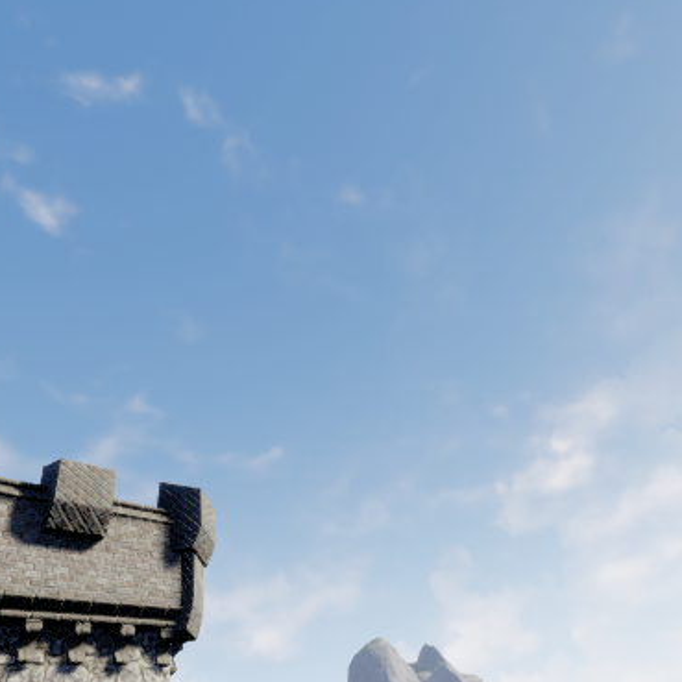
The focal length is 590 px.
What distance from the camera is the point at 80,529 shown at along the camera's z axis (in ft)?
48.6

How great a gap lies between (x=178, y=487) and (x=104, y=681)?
533 cm

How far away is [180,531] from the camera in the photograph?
54.3ft

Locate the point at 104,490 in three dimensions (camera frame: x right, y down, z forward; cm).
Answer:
(-581, 396, 1564)

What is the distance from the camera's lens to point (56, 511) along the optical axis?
14.7 metres

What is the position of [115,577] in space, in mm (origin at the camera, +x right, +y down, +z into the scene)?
(-5344, 5917, 14832)

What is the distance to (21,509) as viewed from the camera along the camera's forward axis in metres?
14.6

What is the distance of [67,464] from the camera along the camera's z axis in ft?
50.9

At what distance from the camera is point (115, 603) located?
14.4m

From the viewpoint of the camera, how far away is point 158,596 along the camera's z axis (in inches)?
596

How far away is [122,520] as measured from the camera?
629 inches

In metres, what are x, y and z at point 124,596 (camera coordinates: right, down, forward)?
(-5.09, 6.32, 14.65)

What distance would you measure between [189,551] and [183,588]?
3.31 ft

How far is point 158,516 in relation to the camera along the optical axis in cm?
1665
